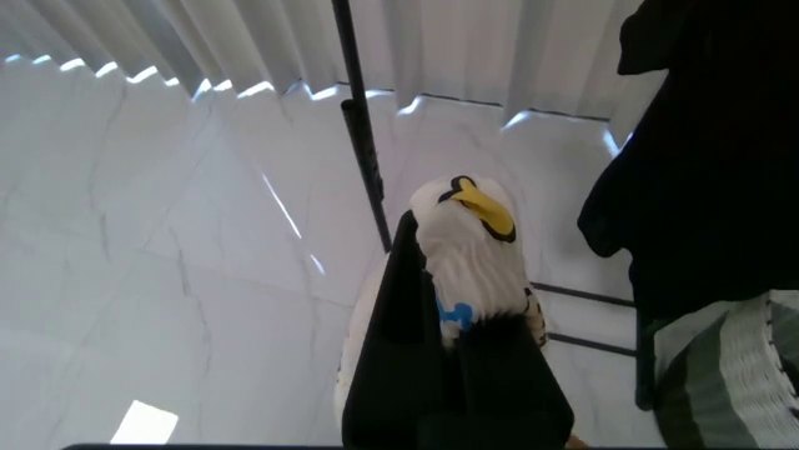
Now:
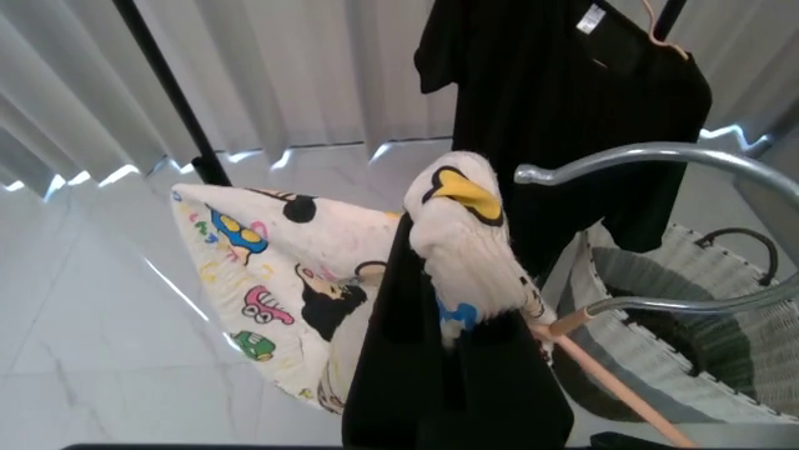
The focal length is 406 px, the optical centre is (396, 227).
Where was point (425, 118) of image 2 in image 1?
[579, 93]
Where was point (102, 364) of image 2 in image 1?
[214, 265]
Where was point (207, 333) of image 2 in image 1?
[306, 262]
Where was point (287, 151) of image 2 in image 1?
[418, 98]
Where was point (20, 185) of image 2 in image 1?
[176, 82]
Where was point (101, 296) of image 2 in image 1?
[223, 202]
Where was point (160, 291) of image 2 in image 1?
[272, 212]
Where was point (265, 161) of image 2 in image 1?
[393, 104]
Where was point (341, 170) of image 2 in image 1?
[470, 131]
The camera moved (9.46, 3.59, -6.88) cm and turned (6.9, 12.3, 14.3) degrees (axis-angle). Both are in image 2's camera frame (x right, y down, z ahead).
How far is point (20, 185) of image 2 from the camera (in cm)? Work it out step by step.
Same point in image 1: (176, 82)
Lens distortion: small
Corrected for the turn = (176, 82) rotated by (-6.9, -12.3, -14.3) degrees = (27, 193)
Parallax in y = 193 - 185 = 8 px, too small to triangulate
Depth ≈ 161.8 cm
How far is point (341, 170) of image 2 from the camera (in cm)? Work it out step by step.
Same point in image 1: (470, 131)
Lens distortion: small
Corrected for the turn = (470, 131) rotated by (-6.9, -12.3, -14.3) degrees = (363, 178)
Parallax in x = 363 - 341 = 22 px
Pixels from centre = 363 - 396 = -33 px
Depth = (focal length * move right - pixels from centre * move ahead) / parallax = (406 * 9.46 - (-33) * (-6.88)) / 22 = (3840.76 - 227.04) / 22 = 3613.72 / 22 = 164.3 cm
